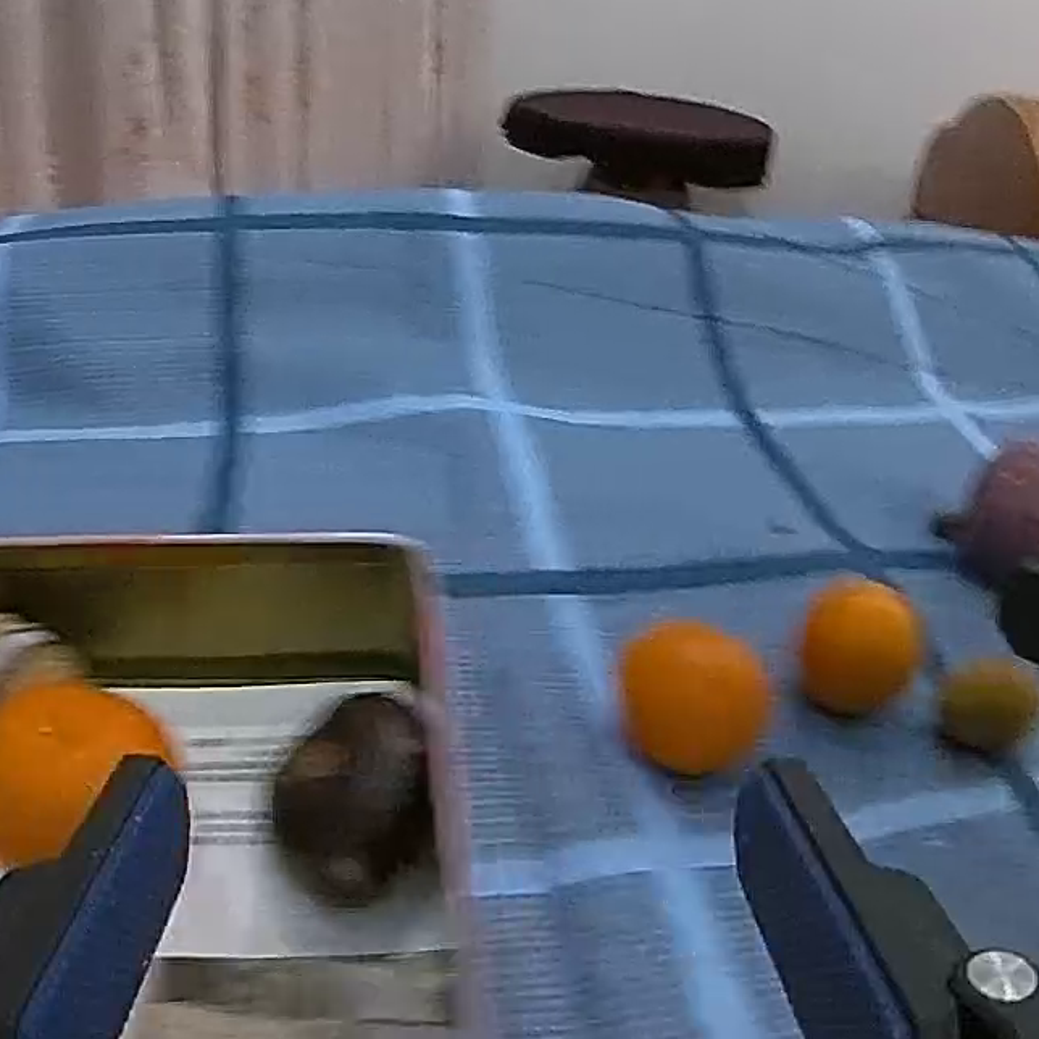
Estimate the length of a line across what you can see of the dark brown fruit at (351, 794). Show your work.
Actual size ≈ 4.4 cm
Endpoints: (351, 694), (351, 909)
Apparent size = 909 − 694 = 215 px
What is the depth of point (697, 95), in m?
2.41
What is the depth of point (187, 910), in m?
0.19
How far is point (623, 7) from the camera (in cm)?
234.9
